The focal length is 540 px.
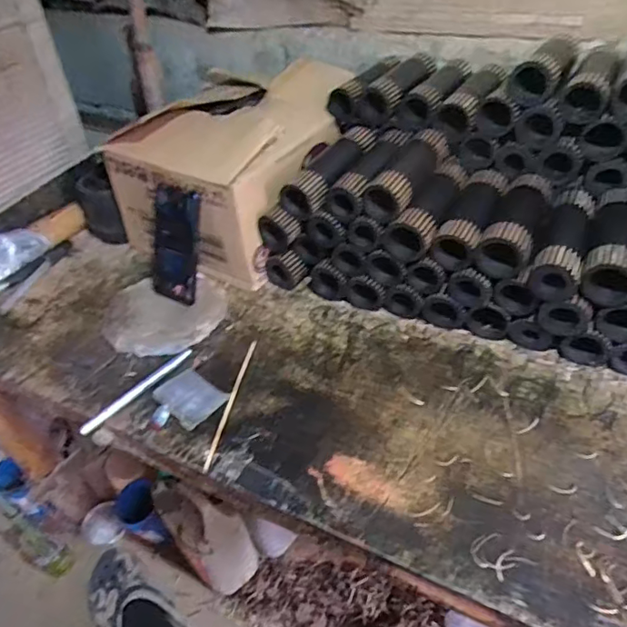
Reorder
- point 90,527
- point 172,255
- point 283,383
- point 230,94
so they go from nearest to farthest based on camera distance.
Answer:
point 283,383 < point 172,255 < point 230,94 < point 90,527

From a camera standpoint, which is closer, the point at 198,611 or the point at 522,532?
the point at 522,532

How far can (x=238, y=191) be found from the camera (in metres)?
0.71

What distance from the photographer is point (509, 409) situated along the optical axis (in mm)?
616

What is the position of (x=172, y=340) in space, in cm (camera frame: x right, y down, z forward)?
(-19.1, 3.6, 73.2)

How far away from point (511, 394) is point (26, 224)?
30.57 inches

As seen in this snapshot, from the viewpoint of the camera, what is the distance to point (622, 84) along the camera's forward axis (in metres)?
0.64

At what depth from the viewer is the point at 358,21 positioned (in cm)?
92.9

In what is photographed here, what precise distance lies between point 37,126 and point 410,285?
2.251ft

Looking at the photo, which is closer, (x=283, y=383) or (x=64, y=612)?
(x=283, y=383)

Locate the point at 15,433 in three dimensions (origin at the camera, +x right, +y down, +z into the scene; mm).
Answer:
(-524, 212, 952)

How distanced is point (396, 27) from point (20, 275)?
0.73 m

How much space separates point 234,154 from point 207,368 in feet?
0.92

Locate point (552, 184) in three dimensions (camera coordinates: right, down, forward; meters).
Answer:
(0.320, -0.173, 0.722)

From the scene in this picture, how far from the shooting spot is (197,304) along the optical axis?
0.78 m

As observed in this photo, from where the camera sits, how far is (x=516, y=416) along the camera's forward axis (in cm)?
60.6

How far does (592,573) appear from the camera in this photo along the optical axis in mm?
475

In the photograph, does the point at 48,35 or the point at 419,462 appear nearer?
the point at 419,462

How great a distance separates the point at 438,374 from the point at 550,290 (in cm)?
16.2

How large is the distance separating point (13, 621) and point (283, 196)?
944 mm

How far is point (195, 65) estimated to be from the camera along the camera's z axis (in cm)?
112.6

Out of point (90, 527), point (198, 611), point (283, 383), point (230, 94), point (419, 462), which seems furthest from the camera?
point (90, 527)

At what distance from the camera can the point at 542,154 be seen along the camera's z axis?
2.348 ft
